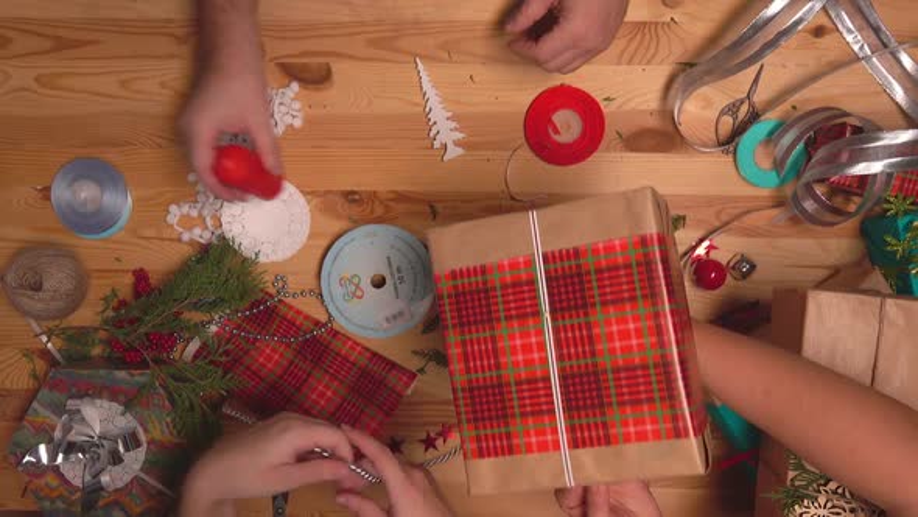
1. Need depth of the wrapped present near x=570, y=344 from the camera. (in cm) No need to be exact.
65
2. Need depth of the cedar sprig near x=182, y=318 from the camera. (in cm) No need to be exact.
97
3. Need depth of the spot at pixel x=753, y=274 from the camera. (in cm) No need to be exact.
95
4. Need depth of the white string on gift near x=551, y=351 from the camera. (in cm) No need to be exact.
65
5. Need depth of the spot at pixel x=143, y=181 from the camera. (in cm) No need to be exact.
99
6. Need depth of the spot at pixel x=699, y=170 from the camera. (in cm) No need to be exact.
95
